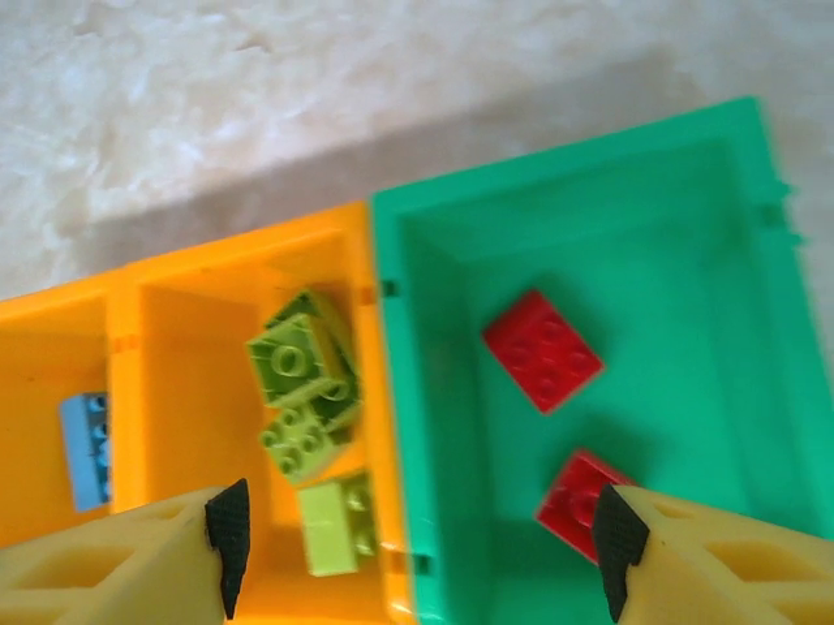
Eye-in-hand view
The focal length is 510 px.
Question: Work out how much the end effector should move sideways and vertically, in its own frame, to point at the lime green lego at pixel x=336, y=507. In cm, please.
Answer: 3.0 left / 7.1 down

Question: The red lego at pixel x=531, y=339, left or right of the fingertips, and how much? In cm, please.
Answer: 4.7 right

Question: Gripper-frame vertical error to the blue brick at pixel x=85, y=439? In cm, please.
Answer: 11.2 down

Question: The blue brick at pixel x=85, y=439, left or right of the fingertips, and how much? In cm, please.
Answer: 18.5 left

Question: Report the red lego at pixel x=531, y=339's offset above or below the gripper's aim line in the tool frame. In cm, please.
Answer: 2.8 down

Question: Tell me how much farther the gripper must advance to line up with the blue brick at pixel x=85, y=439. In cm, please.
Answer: 15.8

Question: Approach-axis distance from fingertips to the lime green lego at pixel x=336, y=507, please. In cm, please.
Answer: 6.9

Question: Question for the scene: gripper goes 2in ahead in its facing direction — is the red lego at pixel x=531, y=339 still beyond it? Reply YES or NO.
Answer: YES

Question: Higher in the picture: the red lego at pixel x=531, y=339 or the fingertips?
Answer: the red lego at pixel x=531, y=339

